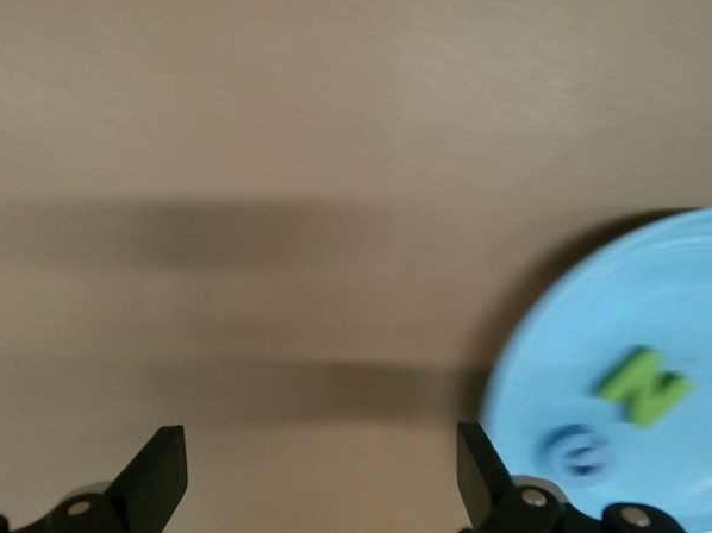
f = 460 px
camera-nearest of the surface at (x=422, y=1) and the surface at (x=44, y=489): The surface at (x=422, y=1).
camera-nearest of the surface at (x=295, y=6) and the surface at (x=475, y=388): The surface at (x=295, y=6).
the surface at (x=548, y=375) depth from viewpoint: 21 cm.
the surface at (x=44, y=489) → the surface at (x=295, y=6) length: 26 cm.
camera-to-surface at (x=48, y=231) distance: 20 cm.
